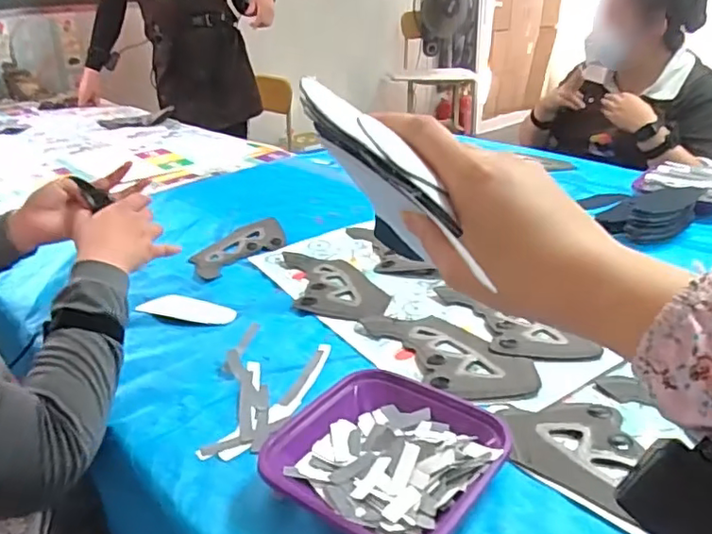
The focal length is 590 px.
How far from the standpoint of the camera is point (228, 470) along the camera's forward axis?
1.765 ft

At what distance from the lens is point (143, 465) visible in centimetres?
54.4

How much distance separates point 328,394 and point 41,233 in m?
0.389

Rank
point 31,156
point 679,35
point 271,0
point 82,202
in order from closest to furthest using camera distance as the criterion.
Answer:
point 82,202 → point 679,35 → point 31,156 → point 271,0

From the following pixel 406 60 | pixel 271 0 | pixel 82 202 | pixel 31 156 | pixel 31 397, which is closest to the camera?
pixel 31 397

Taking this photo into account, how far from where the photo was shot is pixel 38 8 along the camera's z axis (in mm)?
1531

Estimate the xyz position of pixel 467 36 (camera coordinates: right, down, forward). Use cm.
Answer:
(45.7, -94.4, 242.7)

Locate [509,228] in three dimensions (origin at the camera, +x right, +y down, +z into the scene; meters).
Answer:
(0.065, -0.016, 0.253)

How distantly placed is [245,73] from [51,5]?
20.41 inches

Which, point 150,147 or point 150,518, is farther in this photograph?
point 150,147

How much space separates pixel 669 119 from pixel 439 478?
97.5 cm

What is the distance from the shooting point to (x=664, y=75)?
1181mm

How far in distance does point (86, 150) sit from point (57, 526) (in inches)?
34.92

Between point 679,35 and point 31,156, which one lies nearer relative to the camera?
point 679,35

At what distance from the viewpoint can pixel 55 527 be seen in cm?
61.3

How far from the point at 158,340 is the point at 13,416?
0.819ft

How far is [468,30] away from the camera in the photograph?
94.69 inches

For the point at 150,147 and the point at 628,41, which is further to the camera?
the point at 150,147

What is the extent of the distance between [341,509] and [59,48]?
1582mm

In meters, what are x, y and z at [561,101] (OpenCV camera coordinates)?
(0.425, -0.343, 1.229)

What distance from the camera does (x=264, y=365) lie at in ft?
2.172

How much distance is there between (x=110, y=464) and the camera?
58.3 centimetres

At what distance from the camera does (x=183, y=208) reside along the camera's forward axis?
1023 millimetres
